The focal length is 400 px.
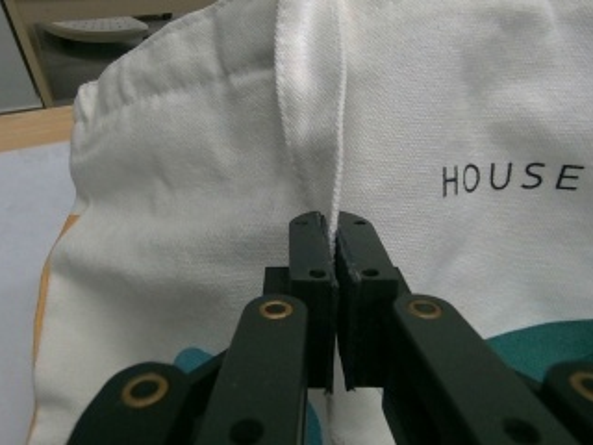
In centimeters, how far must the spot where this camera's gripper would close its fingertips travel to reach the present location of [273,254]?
1.6

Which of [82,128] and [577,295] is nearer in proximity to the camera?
[577,295]

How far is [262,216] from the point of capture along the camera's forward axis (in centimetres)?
12.4

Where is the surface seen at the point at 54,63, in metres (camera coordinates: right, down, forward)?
(-0.983, -0.644, 1.596)

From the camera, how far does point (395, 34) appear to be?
0.396ft

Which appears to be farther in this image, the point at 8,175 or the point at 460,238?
the point at 8,175

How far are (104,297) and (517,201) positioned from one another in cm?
16.0

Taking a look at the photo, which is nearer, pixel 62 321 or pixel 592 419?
pixel 592 419

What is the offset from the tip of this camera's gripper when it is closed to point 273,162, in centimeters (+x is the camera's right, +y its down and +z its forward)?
(-1.4, -2.6, 1.2)

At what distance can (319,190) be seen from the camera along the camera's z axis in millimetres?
108

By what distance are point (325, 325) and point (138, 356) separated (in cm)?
11.3

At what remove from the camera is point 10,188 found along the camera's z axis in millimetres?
325

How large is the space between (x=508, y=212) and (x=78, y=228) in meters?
0.171

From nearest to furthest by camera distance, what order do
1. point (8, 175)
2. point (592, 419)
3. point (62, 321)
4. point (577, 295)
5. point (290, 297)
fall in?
point (592, 419), point (290, 297), point (577, 295), point (62, 321), point (8, 175)

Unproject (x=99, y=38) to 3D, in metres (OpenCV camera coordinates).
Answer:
(-0.815, -0.761, 1.628)

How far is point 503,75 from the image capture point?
132mm

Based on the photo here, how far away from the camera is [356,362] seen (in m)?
0.080

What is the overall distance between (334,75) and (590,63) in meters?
0.092

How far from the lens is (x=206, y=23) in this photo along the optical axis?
13.6 cm

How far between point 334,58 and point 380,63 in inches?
0.77

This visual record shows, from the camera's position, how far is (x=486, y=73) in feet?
0.428

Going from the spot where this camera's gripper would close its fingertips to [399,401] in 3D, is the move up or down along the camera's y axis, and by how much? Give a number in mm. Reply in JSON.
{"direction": "down", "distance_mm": 24}

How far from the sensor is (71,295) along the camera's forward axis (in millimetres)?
166

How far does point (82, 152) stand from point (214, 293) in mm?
97

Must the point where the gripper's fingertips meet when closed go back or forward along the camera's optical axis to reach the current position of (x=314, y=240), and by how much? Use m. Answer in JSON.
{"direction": "back", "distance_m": 0.022}

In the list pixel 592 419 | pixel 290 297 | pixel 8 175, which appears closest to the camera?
pixel 592 419

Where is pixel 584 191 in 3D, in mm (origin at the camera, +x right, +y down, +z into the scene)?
(97, -10, 138)
